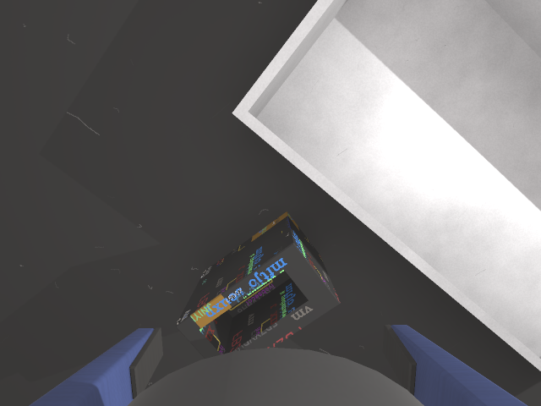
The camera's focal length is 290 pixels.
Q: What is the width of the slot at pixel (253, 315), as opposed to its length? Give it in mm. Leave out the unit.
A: 18
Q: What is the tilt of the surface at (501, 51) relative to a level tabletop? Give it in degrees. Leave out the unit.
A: 0
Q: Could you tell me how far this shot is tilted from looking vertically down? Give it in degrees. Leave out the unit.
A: 12
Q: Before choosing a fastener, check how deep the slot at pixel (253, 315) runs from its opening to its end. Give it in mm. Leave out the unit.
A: 32
